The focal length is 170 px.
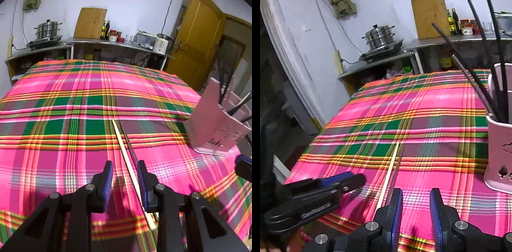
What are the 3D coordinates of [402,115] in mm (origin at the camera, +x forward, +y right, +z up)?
(405, 40, 26)

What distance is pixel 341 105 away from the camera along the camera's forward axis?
1553 mm

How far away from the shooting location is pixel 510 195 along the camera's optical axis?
15.8cm

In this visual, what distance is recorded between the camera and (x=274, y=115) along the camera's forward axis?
2.586m

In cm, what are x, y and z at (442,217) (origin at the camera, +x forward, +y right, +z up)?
(7.6, 2.9, -4.9)

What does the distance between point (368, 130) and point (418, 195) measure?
23.1 centimetres

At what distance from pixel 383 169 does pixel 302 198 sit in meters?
0.170

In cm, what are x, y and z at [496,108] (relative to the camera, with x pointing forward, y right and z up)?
(14.6, 11.3, 2.2)

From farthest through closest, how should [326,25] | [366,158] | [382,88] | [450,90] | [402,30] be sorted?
[402,30] → [326,25] → [382,88] → [450,90] → [366,158]

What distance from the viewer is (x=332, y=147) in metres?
0.428

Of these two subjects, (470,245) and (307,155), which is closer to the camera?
(470,245)

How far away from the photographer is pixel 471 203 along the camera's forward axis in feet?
0.577

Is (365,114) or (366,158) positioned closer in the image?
(366,158)

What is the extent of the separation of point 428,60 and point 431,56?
0.154ft

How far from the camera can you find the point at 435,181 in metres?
0.227

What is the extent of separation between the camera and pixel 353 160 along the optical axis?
34.7cm

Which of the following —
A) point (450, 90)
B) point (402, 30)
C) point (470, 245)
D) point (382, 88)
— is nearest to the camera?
point (470, 245)

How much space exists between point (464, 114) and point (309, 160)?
408 mm

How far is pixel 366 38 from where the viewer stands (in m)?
1.358

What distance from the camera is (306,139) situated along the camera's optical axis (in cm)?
226.7

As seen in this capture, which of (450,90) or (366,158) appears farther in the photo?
(450,90)

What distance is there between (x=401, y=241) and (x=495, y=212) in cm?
12.6

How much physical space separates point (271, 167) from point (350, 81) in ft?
5.091
